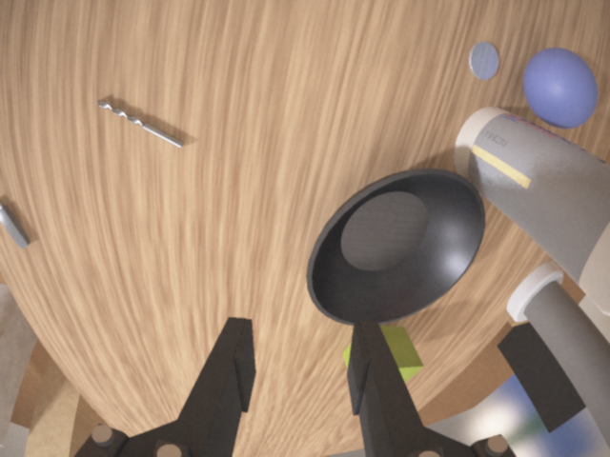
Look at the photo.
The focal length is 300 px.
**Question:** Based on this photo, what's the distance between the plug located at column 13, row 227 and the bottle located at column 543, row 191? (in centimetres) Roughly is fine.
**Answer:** 30

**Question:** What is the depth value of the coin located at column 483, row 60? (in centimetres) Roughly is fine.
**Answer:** 13

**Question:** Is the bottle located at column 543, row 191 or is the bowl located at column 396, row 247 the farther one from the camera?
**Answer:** bowl

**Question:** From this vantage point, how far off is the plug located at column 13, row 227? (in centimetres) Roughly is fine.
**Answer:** 12

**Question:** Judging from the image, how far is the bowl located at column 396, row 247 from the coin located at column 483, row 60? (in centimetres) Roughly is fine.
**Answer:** 13

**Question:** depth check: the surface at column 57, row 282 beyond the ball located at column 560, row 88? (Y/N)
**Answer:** Y

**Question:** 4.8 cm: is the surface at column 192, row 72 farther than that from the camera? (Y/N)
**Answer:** Y

